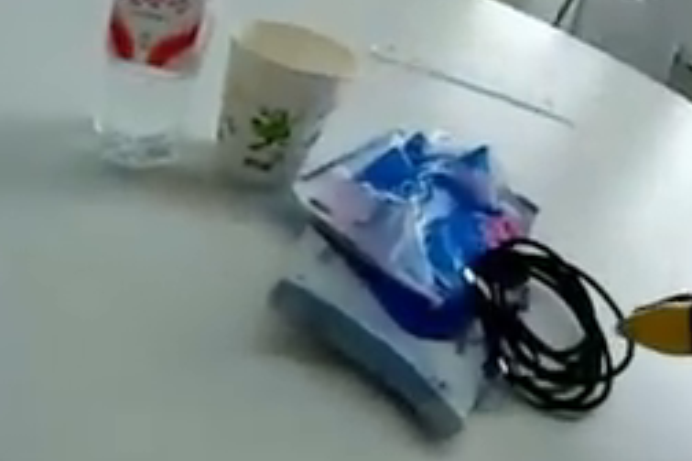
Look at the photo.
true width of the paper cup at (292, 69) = 5.7 cm
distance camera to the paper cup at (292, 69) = 26.9 cm
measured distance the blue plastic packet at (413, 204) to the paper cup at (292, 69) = 8.9 cm
